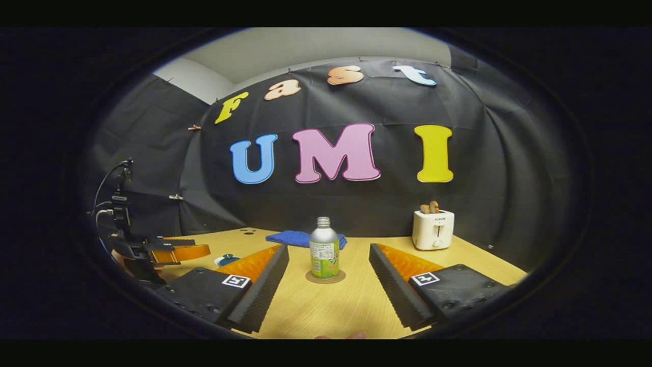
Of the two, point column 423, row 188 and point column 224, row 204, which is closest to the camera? Point column 423, row 188
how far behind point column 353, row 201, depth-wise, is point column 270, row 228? 13.5 cm
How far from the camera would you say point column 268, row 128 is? 66.6 cm
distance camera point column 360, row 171 59.4 cm
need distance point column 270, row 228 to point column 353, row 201 45.9 cm
